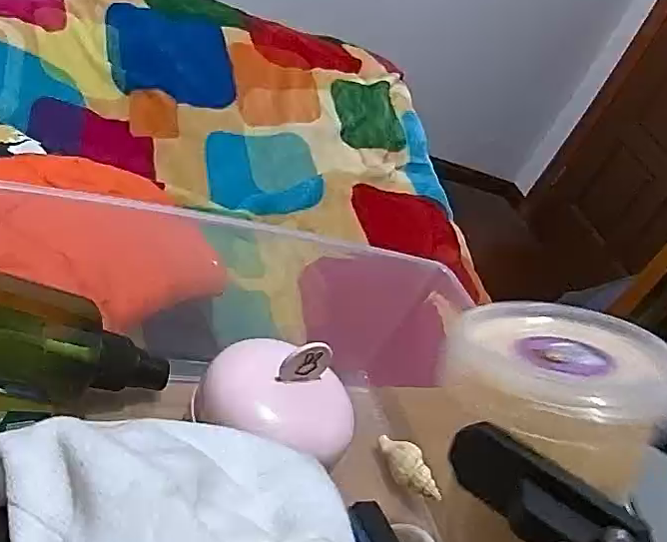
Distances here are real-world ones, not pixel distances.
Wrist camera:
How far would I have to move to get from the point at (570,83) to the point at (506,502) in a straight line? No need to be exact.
246 cm
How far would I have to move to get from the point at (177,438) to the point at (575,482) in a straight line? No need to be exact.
9 cm
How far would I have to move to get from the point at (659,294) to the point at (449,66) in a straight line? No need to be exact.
105 cm
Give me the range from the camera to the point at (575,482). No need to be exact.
12 cm
